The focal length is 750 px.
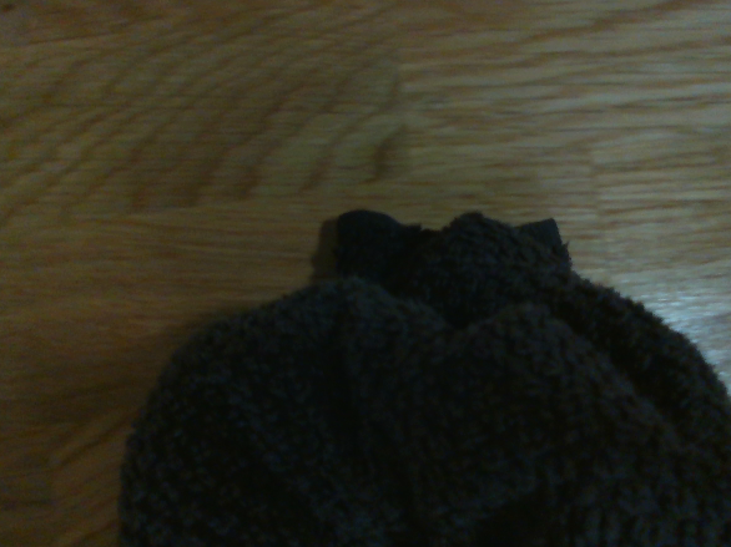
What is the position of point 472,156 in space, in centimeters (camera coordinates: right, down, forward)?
(2.9, -3.1, 20.2)

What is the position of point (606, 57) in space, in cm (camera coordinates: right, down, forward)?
(6.6, -5.9, 20.6)

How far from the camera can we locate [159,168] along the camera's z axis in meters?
0.202

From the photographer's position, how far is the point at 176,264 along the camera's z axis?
0.198 m

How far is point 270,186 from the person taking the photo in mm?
201

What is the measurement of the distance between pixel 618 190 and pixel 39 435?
0.161 metres

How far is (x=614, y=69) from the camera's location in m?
0.206

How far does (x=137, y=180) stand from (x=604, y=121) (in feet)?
0.411

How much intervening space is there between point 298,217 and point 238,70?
44mm

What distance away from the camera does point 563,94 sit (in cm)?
20.5

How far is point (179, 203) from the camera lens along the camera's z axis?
20.0 cm

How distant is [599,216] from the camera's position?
200mm

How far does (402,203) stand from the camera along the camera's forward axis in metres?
0.200

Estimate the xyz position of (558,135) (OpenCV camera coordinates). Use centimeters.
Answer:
(5.2, -3.7, 20.3)

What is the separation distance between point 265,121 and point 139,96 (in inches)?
1.34

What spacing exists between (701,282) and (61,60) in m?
0.180

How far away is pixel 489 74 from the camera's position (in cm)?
20.5

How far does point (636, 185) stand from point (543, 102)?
0.033m
